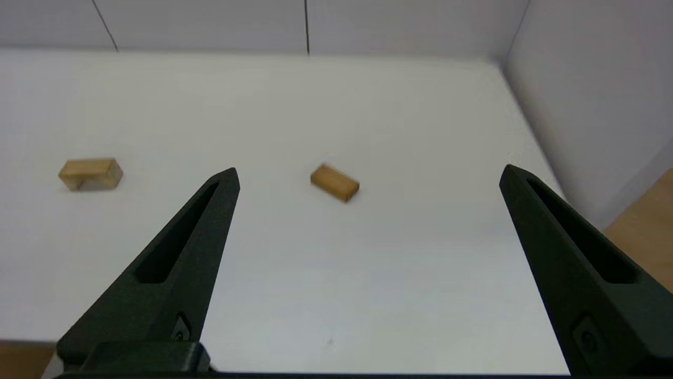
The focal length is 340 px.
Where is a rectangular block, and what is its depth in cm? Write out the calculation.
Pixel: (342, 187)
Edges: (314, 171), (354, 193)
Size in pixels = sqrt((354 - 314)^2 + (193 - 171)^2) = 46 px
Actual size: about 5.9 cm
Distance = focal length * actual size / size in pixels = 340 * 5.9 / 46 = 43.6 cm
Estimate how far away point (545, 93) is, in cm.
49.7
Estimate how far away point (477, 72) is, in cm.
61.1
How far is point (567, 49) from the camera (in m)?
0.451
